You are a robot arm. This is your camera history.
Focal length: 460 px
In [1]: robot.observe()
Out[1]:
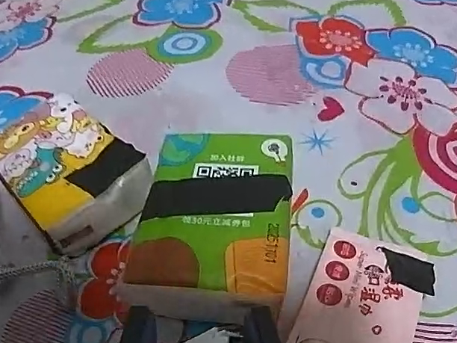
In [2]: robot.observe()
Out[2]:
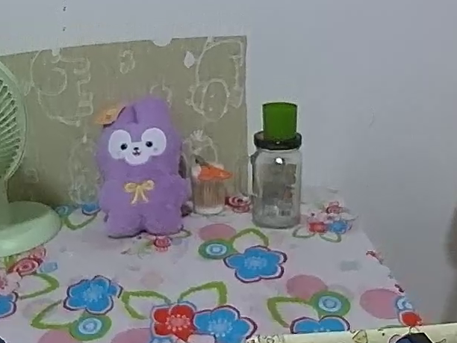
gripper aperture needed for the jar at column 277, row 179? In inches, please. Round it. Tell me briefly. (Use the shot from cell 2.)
3 inches, roughly.
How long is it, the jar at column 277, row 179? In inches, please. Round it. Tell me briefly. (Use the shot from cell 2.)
About 8 inches.
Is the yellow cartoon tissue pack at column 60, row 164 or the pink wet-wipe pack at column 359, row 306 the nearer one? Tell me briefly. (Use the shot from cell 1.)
That would be the pink wet-wipe pack.
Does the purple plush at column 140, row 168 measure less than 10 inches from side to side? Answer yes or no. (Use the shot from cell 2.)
Yes
